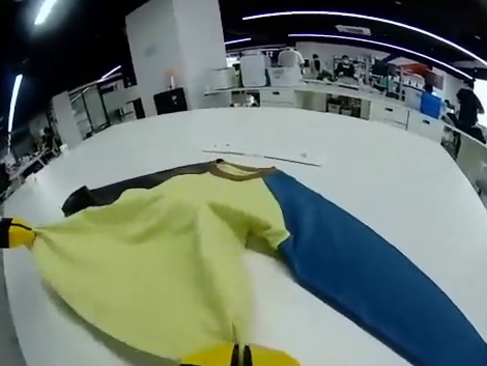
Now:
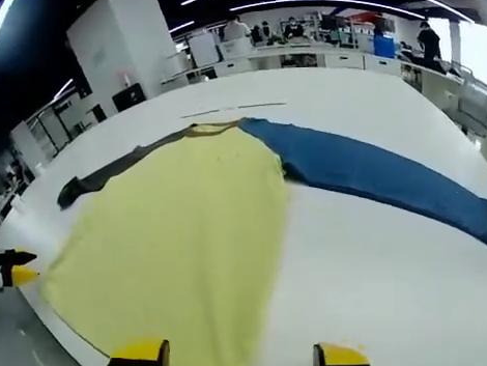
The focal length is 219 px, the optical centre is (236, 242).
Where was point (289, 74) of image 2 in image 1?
[330, 121]
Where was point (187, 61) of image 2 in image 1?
[234, 78]
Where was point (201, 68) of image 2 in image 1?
[247, 89]
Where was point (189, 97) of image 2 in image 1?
[224, 122]
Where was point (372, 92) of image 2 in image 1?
[414, 165]
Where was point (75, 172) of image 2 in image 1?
[90, 173]
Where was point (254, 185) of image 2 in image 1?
[252, 281]
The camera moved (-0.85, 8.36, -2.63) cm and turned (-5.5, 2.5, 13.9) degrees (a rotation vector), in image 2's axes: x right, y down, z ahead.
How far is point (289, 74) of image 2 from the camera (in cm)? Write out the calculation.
Match in image 1: (330, 121)
Lens distortion: too large to triangulate
Depth by eye ≈ 65.0 cm
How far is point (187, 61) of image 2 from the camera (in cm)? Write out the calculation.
Match in image 1: (234, 78)
Lens distortion: too large to triangulate
Depth by eye ≈ 194.0 cm
